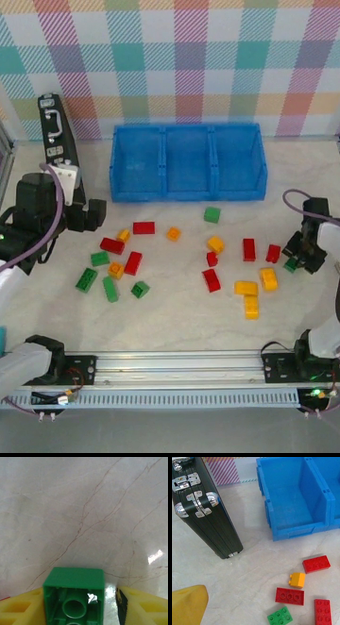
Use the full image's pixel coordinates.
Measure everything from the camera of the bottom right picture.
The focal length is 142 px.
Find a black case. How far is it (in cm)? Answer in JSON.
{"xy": [207, 521], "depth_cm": 23.1}
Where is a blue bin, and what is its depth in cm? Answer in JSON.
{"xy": [296, 530], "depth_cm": 36.4}
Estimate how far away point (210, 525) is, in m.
0.242
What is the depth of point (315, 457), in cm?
44.4
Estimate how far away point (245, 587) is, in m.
0.349
